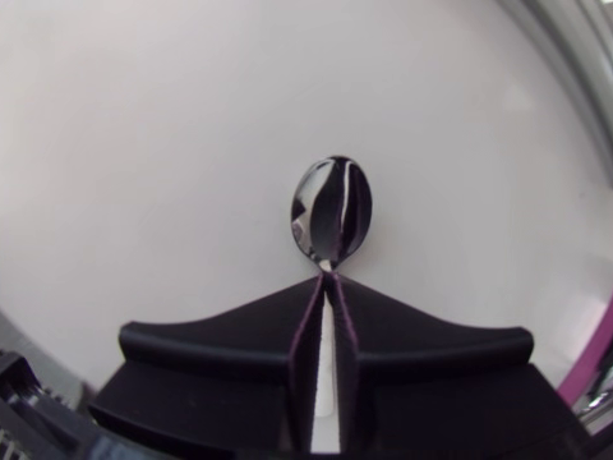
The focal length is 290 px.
Seen from the camera, the spot at pixel (522,320) lies further off than the spot at pixel (438,87) by about 54 mm.
The distance from the camera to the spoon at pixel (331,210) comes out to 99 mm.
The vector from the spot at pixel (162,118) to the spoon at pixel (331,210) has a length of 70 mm.
